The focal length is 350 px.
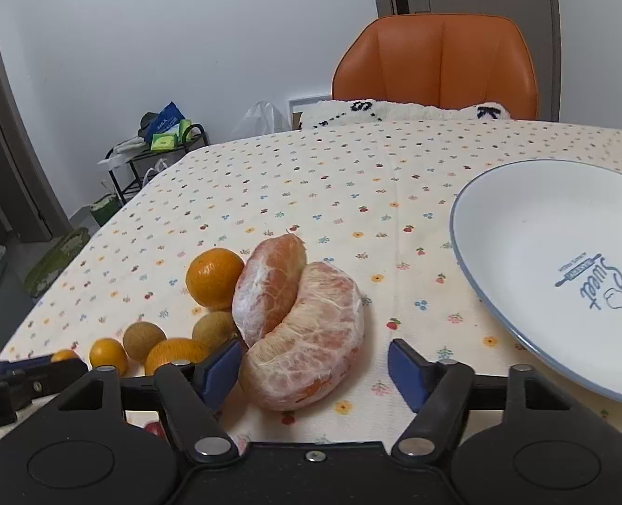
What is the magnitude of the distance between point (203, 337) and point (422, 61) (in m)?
0.775

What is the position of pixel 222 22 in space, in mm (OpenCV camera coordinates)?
(-449, -1162, 1431)

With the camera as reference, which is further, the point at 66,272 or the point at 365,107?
the point at 365,107

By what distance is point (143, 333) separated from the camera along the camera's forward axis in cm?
18.2

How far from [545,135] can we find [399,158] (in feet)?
0.697

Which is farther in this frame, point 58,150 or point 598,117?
point 58,150

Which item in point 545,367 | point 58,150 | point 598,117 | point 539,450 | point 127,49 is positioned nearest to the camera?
point 539,450

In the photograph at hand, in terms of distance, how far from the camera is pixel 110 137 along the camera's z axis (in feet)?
6.408

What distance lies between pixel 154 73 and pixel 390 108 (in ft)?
5.260

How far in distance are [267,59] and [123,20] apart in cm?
94.0

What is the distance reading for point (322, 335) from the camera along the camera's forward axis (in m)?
0.160

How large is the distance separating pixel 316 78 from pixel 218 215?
149.2 cm

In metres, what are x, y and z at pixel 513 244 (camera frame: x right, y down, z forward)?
(0.132, -0.006, 0.199)

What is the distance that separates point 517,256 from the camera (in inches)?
7.59

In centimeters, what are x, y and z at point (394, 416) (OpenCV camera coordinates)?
(3.7, 7.3, 14.0)

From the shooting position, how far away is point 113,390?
2.80 inches

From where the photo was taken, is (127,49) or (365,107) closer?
(365,107)

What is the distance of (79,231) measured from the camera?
2221 millimetres

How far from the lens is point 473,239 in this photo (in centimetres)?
18.1

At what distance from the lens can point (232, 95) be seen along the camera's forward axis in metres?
1.684

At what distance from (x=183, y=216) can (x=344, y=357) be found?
0.250 meters

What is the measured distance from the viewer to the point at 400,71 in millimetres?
716

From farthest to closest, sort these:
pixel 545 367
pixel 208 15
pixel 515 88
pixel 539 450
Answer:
pixel 208 15 → pixel 515 88 → pixel 545 367 → pixel 539 450
